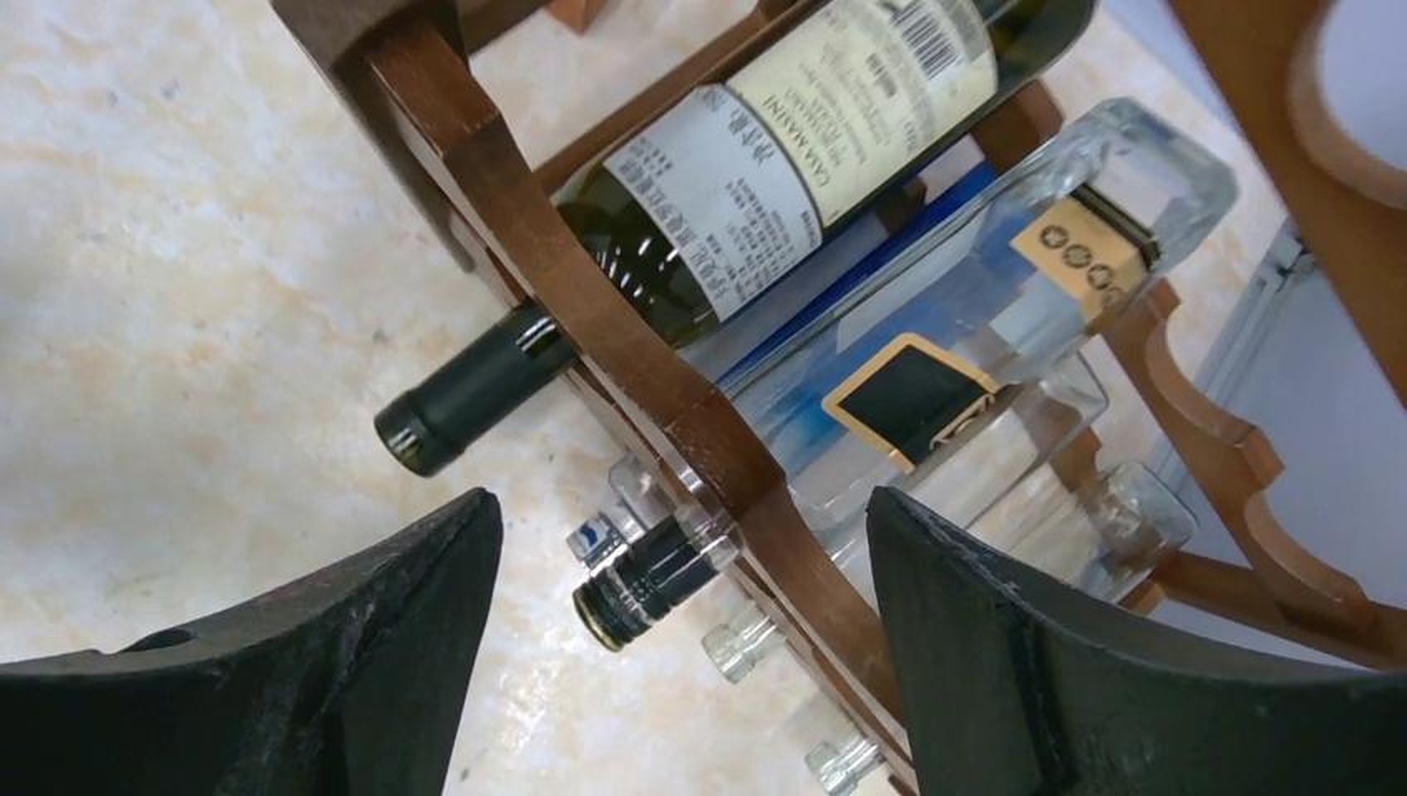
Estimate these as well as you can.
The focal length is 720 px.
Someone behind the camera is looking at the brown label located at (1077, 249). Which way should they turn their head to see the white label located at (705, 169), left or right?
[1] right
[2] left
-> 2
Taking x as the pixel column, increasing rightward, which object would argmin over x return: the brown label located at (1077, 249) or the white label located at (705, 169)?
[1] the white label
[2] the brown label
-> 1
